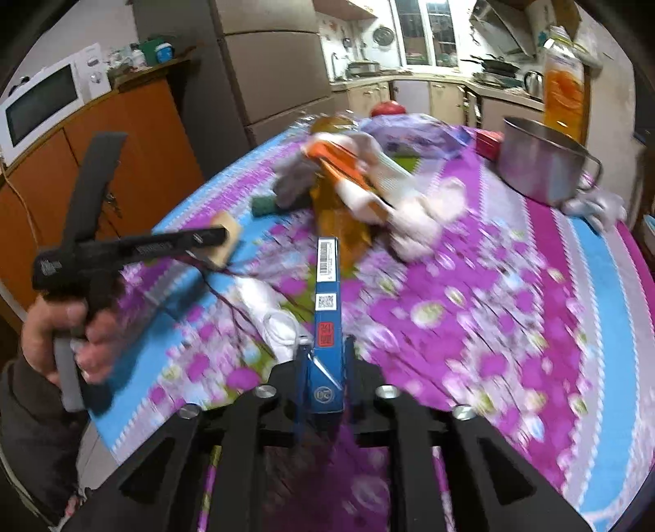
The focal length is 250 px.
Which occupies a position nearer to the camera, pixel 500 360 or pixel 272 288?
pixel 500 360

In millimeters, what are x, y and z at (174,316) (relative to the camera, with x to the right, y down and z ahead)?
(-147, 35, 208)

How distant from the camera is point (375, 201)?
154mm

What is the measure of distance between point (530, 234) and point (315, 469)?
0.28 metres

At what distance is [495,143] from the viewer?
28.4 centimetres

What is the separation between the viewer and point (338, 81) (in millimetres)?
1883

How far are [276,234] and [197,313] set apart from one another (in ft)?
0.38

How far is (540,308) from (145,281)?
16.31 inches

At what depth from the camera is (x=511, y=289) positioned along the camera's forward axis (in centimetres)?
16.2

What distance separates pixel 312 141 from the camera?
0.566 feet

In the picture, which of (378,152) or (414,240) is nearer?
(414,240)

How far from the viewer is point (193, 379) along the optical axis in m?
0.16

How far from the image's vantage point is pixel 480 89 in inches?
36.79

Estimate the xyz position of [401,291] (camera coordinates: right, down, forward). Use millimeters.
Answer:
(55, 9, 183)

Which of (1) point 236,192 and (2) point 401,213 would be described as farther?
(1) point 236,192

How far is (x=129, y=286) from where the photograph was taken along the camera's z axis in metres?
0.26

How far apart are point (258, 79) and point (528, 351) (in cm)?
93.0

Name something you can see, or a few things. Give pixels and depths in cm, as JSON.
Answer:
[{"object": "thin blue box", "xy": [326, 315], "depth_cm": 12.2}]
